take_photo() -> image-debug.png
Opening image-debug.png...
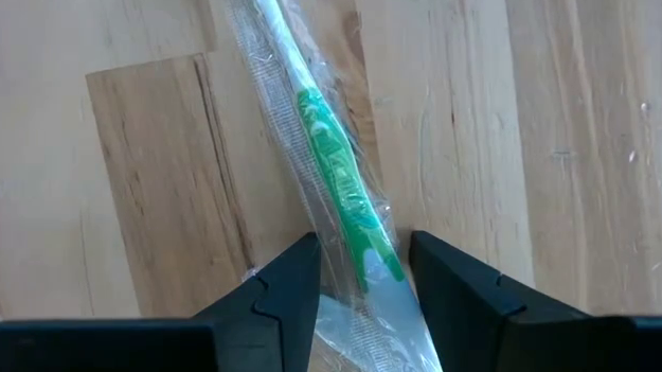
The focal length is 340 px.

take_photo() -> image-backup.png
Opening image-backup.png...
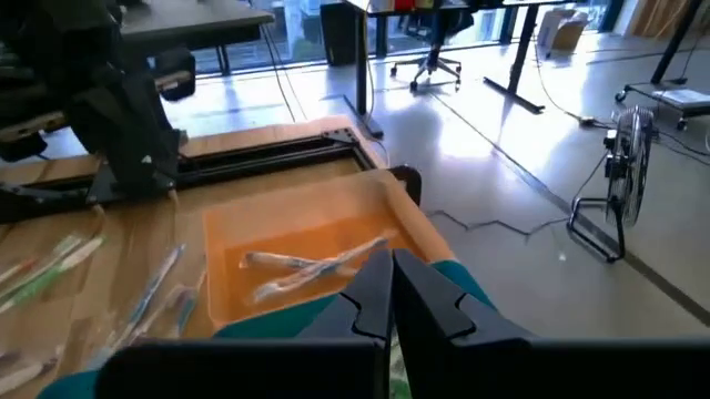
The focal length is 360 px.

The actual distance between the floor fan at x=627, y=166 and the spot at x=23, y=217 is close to 75 inches.
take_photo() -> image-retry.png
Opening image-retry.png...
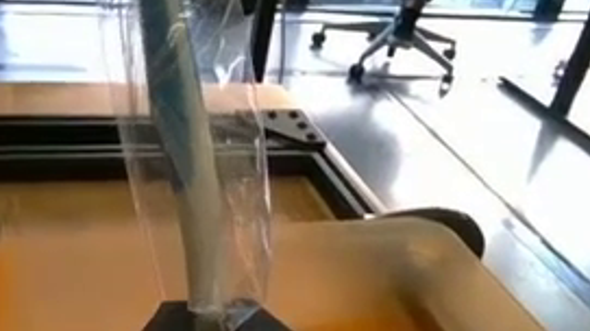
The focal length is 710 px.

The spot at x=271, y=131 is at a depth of 24 inches.
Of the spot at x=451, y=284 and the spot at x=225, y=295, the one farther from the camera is the spot at x=451, y=284.
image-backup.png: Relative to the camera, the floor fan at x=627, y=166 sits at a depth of 59 inches.
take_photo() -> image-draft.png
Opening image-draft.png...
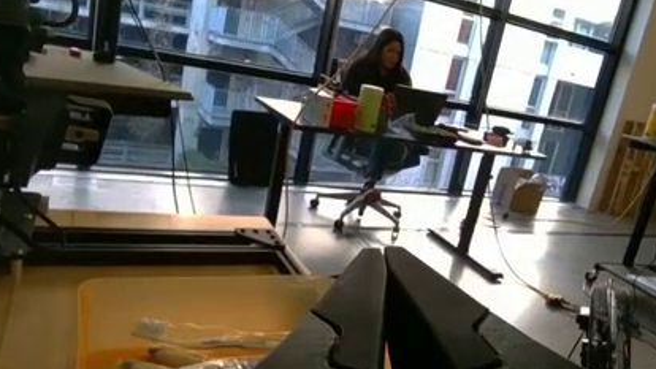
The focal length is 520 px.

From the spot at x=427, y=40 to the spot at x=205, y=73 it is 70 inches.
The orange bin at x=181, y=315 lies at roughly 20 inches from the camera.
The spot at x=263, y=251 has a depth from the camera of 28 inches.
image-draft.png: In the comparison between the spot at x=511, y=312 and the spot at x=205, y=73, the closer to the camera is the spot at x=511, y=312.
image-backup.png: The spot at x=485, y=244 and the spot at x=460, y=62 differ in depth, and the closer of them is the spot at x=485, y=244.
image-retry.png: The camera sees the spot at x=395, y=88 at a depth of 128 inches.
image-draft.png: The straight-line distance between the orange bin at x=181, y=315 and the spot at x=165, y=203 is 107 inches.
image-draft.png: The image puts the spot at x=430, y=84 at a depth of 166 inches.
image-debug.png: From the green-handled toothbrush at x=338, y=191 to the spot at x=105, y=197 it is 3 inches.
